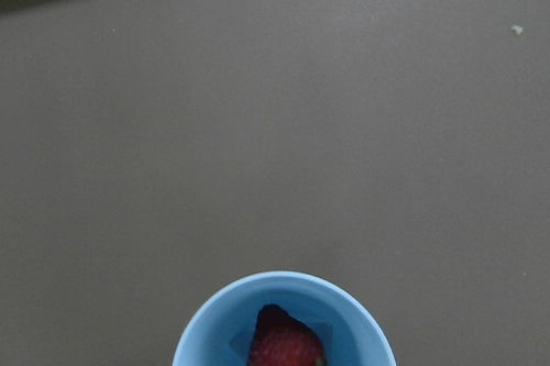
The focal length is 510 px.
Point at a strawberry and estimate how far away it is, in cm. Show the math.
Position in the image: (287, 354)
Opposite edges: (249, 356), (322, 345)
Span in the image = sqrt((322 - 249)^2 + (356 - 345)^2) = 74 px
True span: about 3.1 cm
Depth = focal length * true span / span in the image = 510 * 3.1 / 74 = 21.4 cm
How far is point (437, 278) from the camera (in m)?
0.25
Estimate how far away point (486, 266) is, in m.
0.25
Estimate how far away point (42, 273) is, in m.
0.28
